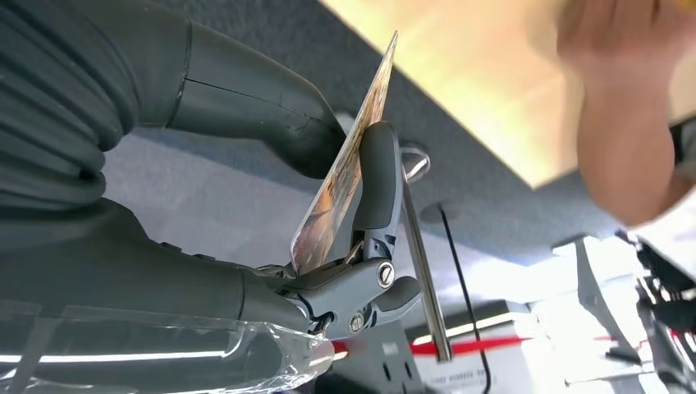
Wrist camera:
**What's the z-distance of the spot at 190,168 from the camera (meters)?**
The depth is 1.596 m.

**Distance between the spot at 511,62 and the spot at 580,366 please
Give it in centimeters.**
Roughly 596.4 cm.

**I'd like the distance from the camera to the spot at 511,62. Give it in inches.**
Looks like 12.7 in.

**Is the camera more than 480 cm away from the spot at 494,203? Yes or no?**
No.

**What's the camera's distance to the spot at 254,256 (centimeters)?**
The depth is 252.1 cm.

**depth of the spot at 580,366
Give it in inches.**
Maybe 190.1 in.

